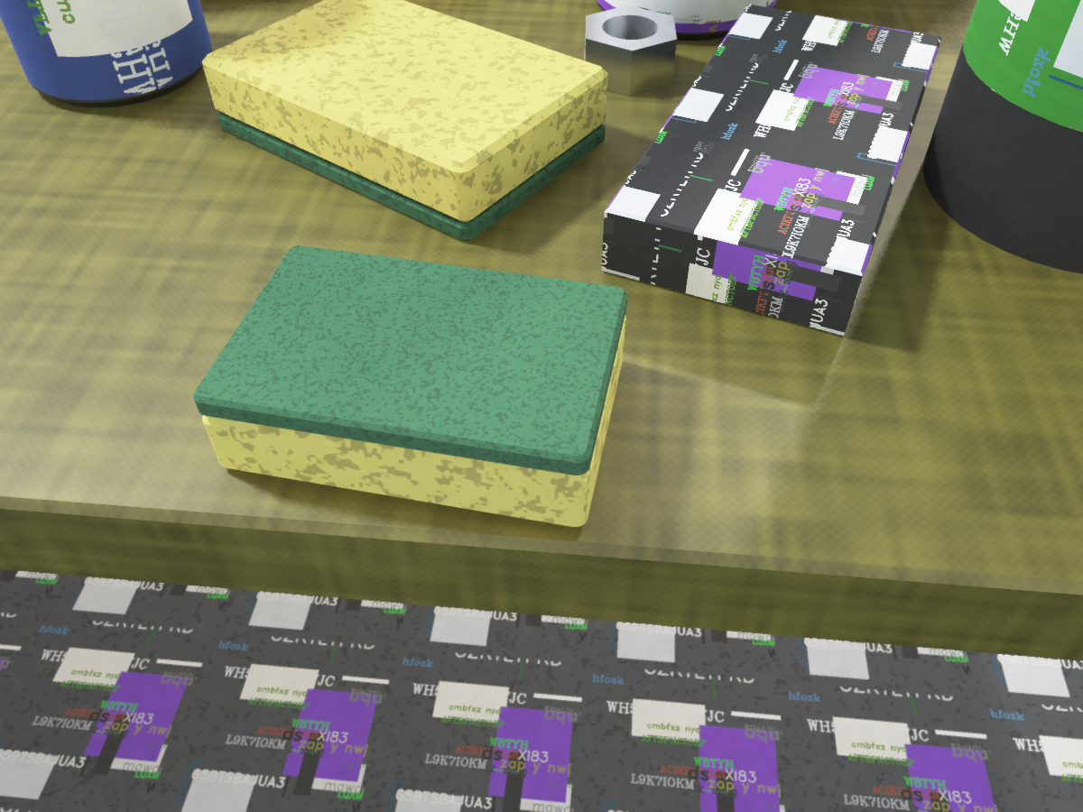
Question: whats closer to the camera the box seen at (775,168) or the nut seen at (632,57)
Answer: The box.

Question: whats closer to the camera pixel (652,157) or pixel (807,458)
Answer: Pixel (807,458).

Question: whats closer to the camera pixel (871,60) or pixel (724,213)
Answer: Pixel (724,213).

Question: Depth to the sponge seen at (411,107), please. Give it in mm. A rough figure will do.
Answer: Around 273 millimetres.

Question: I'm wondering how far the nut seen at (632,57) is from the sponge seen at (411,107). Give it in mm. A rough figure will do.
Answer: Around 89 millimetres.

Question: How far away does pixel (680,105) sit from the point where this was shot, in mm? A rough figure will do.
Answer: Around 282 millimetres.

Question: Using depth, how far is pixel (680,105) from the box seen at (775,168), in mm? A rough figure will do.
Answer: Around 42 millimetres.

